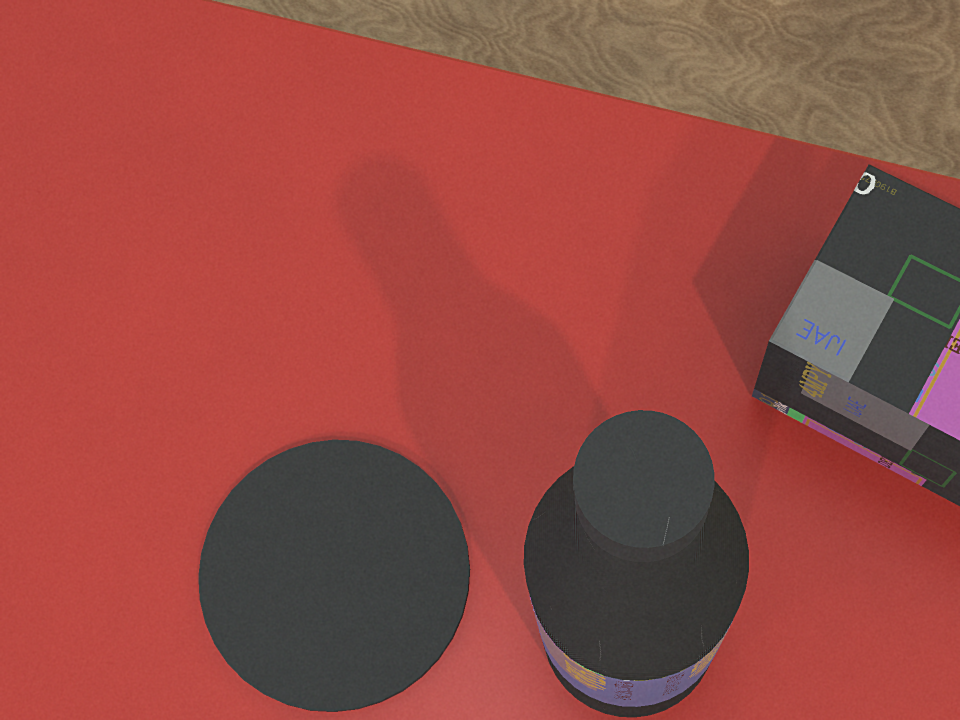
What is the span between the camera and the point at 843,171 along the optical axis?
612 mm

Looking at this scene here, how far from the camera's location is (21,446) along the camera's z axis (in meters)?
0.60

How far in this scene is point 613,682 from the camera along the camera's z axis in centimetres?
46.0

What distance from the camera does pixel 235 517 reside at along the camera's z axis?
0.59m

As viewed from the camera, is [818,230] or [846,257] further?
[818,230]

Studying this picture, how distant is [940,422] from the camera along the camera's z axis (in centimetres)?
51.3

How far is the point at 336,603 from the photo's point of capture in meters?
0.57

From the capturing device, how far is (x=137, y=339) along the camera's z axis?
61.3cm

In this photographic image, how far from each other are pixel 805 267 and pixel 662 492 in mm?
275

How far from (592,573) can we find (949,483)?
8.12 inches

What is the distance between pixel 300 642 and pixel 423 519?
0.06 m

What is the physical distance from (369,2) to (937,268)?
821mm

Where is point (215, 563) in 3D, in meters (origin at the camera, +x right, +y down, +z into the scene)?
(-0.094, 0.072, 0.581)

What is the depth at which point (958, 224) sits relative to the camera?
0.53 metres

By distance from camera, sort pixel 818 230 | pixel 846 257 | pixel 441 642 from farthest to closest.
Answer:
pixel 818 230 → pixel 441 642 → pixel 846 257

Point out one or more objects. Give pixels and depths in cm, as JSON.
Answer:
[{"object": "bottle", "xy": [635, 566], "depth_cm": 36.7}]

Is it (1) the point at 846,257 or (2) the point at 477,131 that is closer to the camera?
(1) the point at 846,257

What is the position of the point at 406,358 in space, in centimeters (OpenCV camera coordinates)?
(-2.7, -0.1, 60.3)
